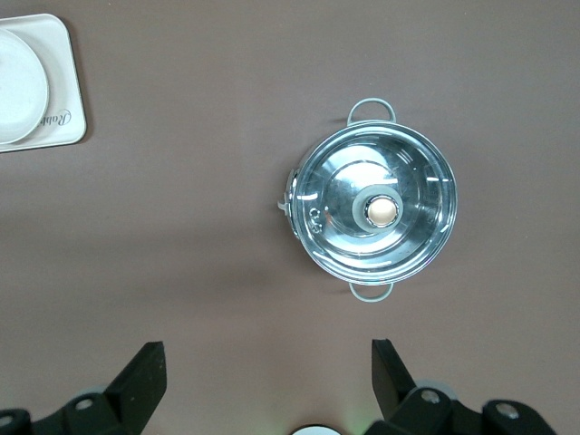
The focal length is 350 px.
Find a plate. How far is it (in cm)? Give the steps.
Location: (15, 90)
Edges: (24, 42), (24, 137)
Size in pixels = 137 - 42 = 95 px
Real size ≈ 16.4 cm
Depth = focal length × real size / size in pixels = 350 × 16.4 / 95 = 60.4 cm
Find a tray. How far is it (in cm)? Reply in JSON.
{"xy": [66, 121], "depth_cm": 62.9}
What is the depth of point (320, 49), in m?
0.605
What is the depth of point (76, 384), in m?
0.709
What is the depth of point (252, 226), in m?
0.654
